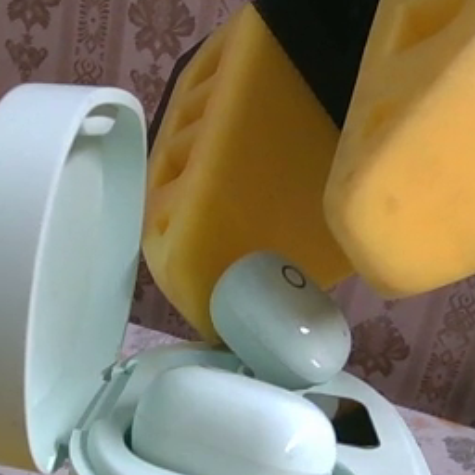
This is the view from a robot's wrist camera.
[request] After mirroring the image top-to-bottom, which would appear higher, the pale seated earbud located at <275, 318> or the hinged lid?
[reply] the pale seated earbud
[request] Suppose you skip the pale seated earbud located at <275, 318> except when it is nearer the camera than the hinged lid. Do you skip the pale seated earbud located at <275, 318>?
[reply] yes
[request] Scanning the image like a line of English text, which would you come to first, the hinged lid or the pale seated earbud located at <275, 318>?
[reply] the hinged lid
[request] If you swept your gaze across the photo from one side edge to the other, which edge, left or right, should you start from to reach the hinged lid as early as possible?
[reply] left
